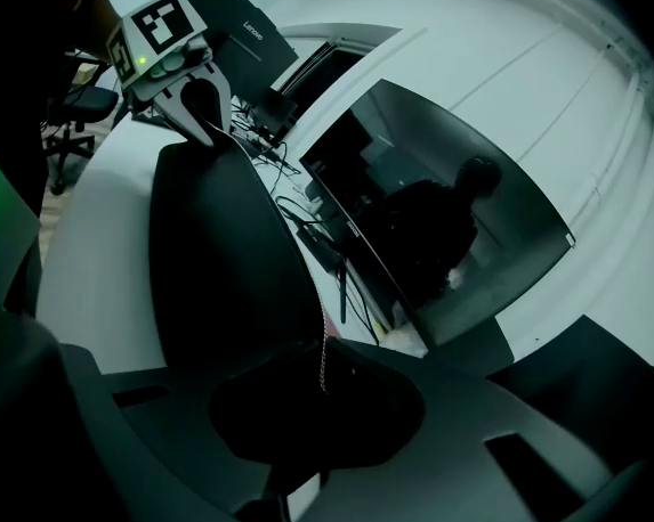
**Question:** Is the spot at pixel x=350, y=228 less than 30 cm away from where the picture was taken? Write 1 for yes and 0 for no.
**Answer:** 0

**Question:** Could you work out the distance between the spot at pixel x=398, y=137 and the spot at pixel x=201, y=139, in cm? Leave out the unit.
**Answer:** 39.1

**Question:** I need to know: is the spot at pixel x=421, y=326 over 70 cm from the camera? Write 1 for yes and 0 for no.
**Answer:** 0

**Question:** Find the distance between the spot at pixel x=285, y=147 and the camera. (Unit: cm) Leave out the unit.
**Answer:** 79.3

